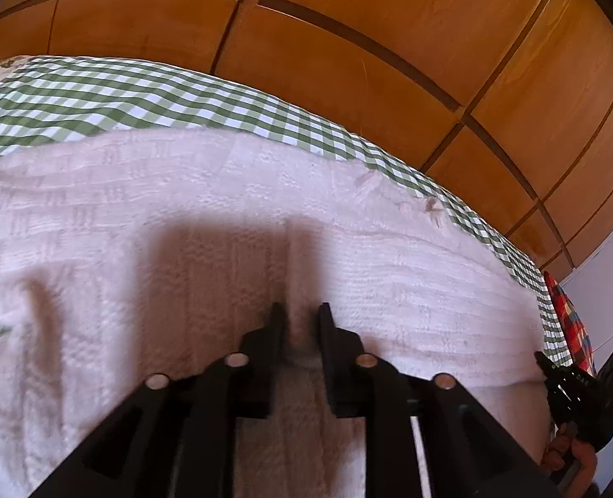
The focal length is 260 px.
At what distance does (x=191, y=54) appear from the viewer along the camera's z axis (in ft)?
0.912

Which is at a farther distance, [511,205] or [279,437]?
[511,205]

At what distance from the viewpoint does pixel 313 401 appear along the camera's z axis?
0.325 feet

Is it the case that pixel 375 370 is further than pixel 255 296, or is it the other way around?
pixel 255 296

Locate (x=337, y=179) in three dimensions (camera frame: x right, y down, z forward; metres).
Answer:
(0.026, -0.059, 0.214)

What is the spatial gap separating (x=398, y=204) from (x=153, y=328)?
0.764ft

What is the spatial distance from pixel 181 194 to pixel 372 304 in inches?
5.04

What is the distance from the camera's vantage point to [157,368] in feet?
0.264

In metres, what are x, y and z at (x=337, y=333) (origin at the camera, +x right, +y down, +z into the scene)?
(0.013, 0.034, 0.100)

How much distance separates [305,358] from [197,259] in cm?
6.8

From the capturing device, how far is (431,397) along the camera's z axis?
0.063m

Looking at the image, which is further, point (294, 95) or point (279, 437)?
point (294, 95)

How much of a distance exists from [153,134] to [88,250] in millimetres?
107

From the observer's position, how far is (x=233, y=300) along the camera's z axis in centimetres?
11.3

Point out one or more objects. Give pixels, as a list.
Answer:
- green-and-white checked bed cover (86, 93)
- white wall (600, 304)

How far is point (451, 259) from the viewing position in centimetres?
22.1

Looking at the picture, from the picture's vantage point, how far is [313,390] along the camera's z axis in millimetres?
102

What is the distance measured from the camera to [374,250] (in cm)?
17.6
